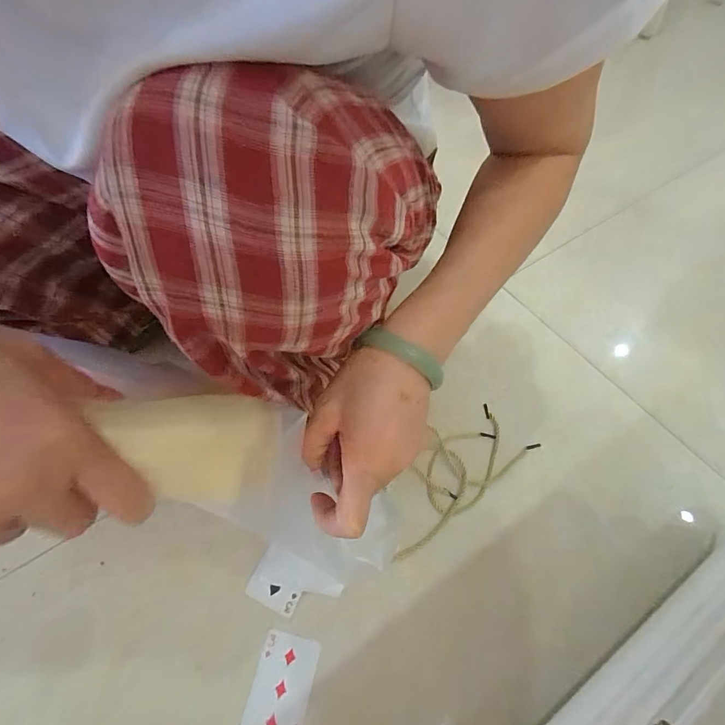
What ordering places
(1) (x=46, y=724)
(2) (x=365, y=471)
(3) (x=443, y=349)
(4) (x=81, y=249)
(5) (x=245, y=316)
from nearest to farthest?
(5) (x=245, y=316) < (2) (x=365, y=471) < (3) (x=443, y=349) < (4) (x=81, y=249) < (1) (x=46, y=724)

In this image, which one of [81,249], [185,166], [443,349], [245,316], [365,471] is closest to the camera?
[185,166]

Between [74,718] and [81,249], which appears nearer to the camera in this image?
[81,249]

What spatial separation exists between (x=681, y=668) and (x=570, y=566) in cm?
15.1

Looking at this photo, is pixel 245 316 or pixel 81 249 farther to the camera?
pixel 81 249

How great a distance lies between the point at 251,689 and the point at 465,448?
1.073 ft

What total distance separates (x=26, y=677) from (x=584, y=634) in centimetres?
55.6

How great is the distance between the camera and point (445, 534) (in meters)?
0.469

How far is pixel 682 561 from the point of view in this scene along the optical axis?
45.2cm

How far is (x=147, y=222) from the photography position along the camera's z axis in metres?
0.148

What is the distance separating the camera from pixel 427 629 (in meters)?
0.425

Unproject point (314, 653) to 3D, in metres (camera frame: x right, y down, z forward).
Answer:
(-0.047, 0.285, 0.419)

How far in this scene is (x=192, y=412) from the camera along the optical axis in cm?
25.0

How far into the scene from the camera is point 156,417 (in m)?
0.239

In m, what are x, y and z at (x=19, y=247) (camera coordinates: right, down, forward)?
(-0.250, -0.085, 0.304)

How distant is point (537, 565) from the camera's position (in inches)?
18.08

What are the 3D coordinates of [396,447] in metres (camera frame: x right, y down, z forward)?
(0.021, 0.051, 0.253)

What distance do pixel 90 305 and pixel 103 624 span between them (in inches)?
13.13

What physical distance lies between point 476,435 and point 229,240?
442mm

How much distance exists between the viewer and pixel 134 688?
1.356ft

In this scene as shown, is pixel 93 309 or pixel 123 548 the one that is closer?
pixel 93 309

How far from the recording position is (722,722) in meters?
0.239

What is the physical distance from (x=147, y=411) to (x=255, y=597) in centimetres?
29.9
